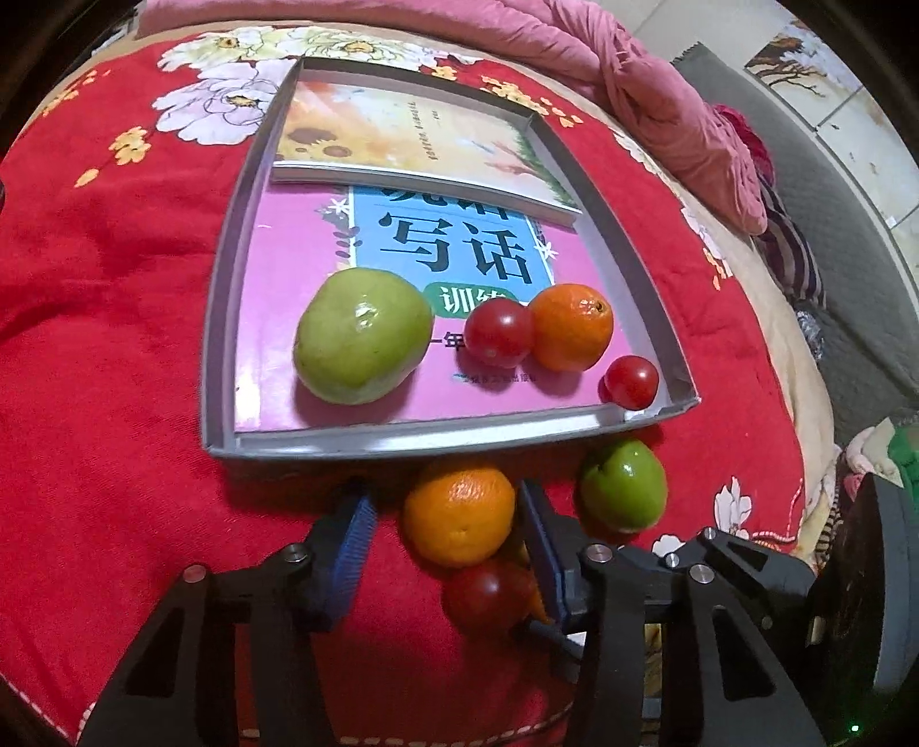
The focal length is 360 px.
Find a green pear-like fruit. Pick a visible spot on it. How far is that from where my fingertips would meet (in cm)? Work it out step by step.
Where the fingertips would meet: at (451, 485), depth ≈ 13.1 cm
Green pear-like fruit: at (365, 328), depth ≈ 9.6 cm
Ahead = object depth - fingertip depth = 9.6 - 13.1 = -3.5 cm
Right of the fingertips ≈ -2.4 cm
Down from the fingertips ≈ -5.3 cm
Total distance = √(ahead² + right² + down²) = √((-3.5)² + (-2.4)² + (-5.3)²) = 6.8 cm
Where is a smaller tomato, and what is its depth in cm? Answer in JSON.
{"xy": [630, 380], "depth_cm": 16.1}
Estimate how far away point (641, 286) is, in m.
0.200
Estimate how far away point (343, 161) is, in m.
0.152
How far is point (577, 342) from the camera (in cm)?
14.1
